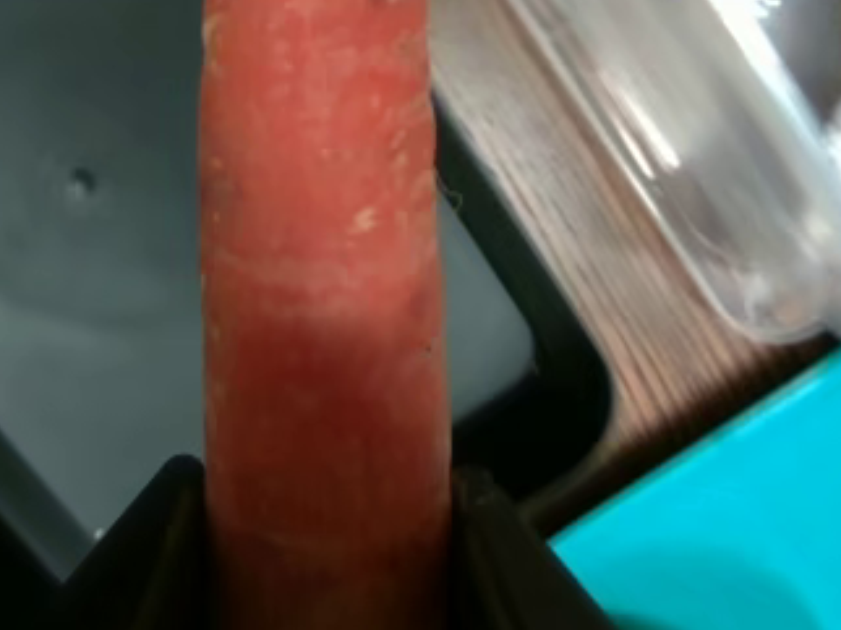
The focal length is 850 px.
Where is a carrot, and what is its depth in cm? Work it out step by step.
Position in the image: (317, 126)
Edges: (203, 204), (433, 198)
Span in the image = √((433 − 203)² + (204 − 198)²) = 230 px
Physical span ≈ 2.2 cm
Distance = focal length × physical span / span in the image = 850 × 2.2 / 230 = 8.1 cm
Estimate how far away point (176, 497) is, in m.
0.082
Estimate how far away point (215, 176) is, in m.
0.080
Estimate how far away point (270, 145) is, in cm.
7.7
